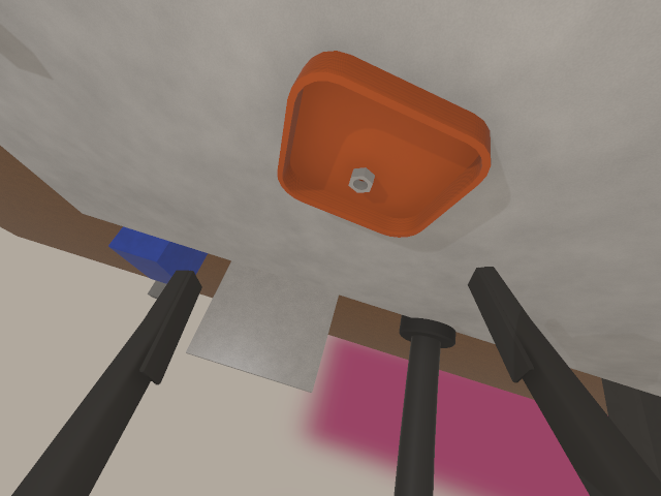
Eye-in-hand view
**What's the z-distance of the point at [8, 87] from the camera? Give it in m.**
I'd estimate 0.225 m.

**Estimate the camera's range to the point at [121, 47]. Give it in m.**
Somewhere near 0.165 m.

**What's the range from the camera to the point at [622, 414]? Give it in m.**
I'd say 1.368 m.

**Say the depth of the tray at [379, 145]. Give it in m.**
Around 0.172 m.

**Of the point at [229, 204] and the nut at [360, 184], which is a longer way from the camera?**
Looks like the point at [229, 204].

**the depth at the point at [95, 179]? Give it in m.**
I'd estimate 0.326 m.

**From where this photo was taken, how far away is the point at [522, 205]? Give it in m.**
0.186 m from the camera.

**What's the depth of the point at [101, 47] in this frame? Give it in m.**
The depth is 0.169 m.

